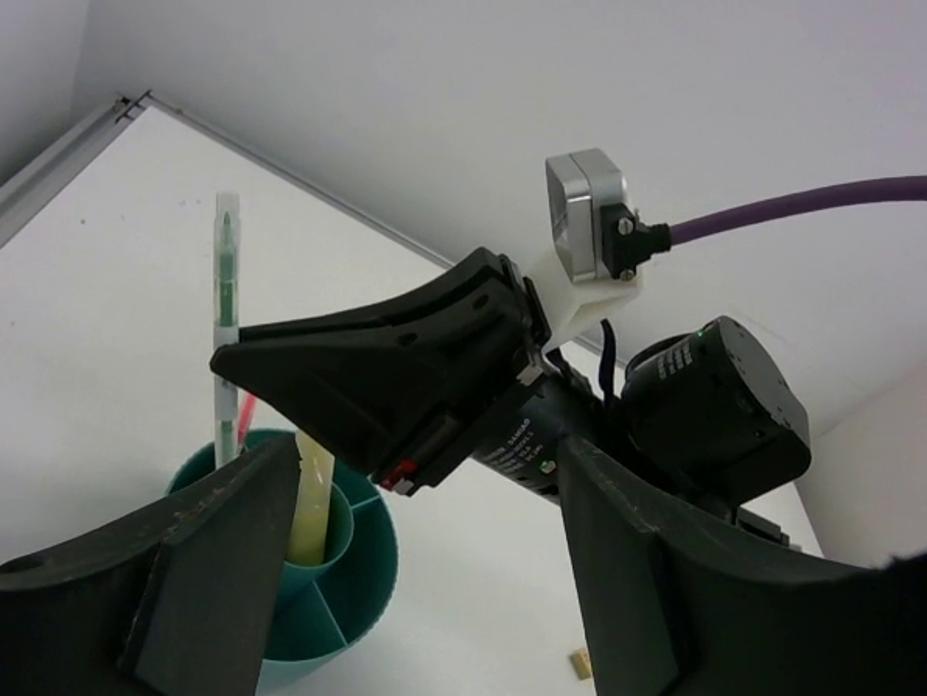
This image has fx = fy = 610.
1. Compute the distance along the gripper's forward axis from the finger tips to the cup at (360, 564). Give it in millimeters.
86 millimeters
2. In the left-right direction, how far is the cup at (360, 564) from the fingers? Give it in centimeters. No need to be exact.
6 centimeters to the left
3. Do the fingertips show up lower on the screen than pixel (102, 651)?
no
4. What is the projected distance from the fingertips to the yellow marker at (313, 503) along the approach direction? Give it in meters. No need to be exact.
0.09 meters
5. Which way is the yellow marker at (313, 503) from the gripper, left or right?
left
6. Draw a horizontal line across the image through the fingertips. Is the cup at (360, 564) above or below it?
below
